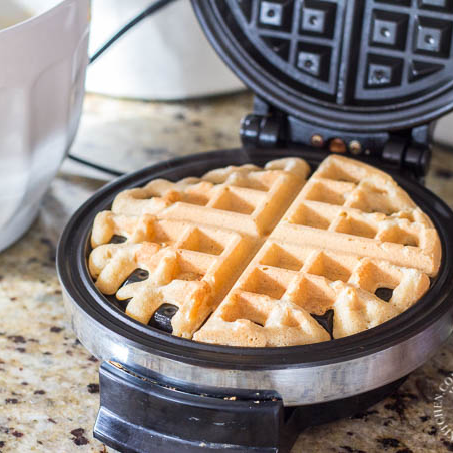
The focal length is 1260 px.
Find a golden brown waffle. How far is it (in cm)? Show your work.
Position in the image: (267, 252)
Edge pixels: (92, 255), (438, 249)
Size in the image = sqrt((438 - 92)**2 + (255 - 249)**2) = 346 px
Real size ~ 16.5 cm
Distance = focal length * real size / size in the image = 1260 * 16.5 / 346 = 60.1 cm
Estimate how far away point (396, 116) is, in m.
0.655
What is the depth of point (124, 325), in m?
0.559
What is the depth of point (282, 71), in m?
0.689
